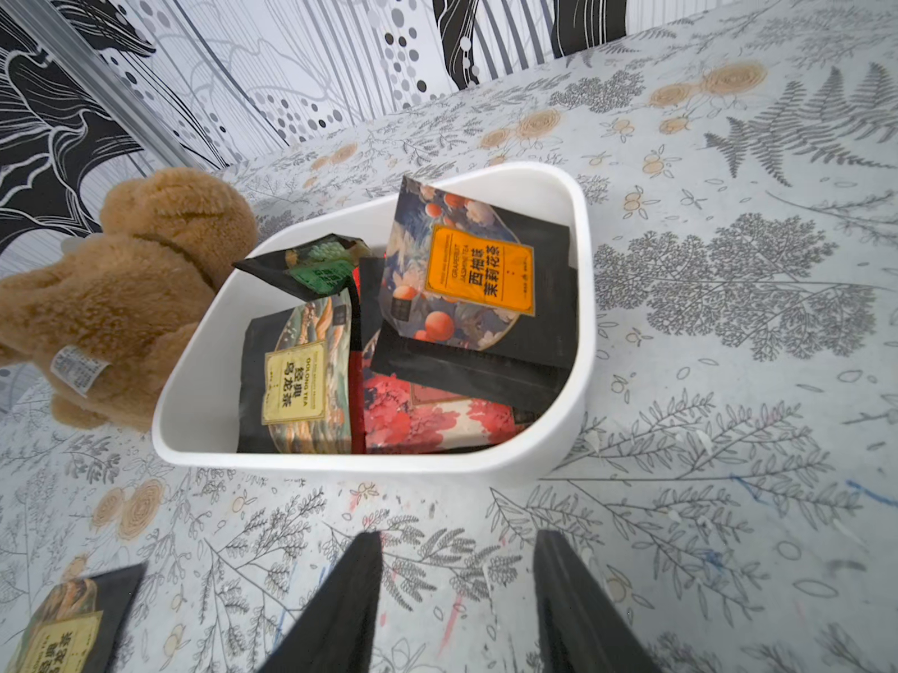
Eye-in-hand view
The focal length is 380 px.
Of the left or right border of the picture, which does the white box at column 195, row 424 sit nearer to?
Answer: Left
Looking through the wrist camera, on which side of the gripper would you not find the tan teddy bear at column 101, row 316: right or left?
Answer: Right
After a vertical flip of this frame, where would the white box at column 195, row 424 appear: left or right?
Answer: Left
